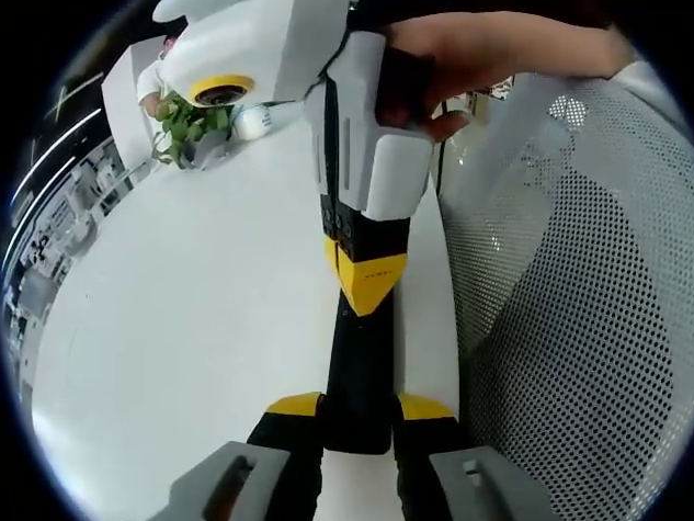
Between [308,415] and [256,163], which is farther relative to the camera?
[256,163]

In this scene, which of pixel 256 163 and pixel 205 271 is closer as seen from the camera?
pixel 205 271

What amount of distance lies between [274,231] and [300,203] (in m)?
0.054

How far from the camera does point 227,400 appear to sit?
12.2cm

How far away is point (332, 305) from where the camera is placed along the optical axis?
167mm

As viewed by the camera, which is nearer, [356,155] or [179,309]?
[356,155]

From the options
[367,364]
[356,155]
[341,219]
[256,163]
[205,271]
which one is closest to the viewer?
[356,155]

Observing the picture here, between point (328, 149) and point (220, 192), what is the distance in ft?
1.063

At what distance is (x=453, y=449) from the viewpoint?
0.050 meters

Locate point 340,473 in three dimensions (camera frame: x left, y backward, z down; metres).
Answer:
(0.006, -0.088, 0.117)

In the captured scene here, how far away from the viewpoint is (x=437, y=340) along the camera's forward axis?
13.7 centimetres

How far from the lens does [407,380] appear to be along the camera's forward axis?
0.122 m

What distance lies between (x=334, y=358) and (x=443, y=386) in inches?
2.70

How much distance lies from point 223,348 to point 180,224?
252 millimetres

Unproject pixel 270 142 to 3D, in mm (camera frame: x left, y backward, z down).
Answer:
(191, -495, -293)

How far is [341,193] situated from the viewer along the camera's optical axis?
0.082 metres

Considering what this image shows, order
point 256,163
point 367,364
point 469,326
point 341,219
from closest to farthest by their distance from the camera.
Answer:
point 341,219, point 367,364, point 469,326, point 256,163

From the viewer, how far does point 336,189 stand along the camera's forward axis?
9.5cm

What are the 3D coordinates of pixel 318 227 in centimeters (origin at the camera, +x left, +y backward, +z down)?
(2.9, -23.2, -3.3)

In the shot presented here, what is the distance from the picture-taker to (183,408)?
0.116m

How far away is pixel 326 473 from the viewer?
0.290 ft

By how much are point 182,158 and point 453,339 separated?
2.256 ft

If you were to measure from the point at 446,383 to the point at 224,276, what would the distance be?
0.678ft
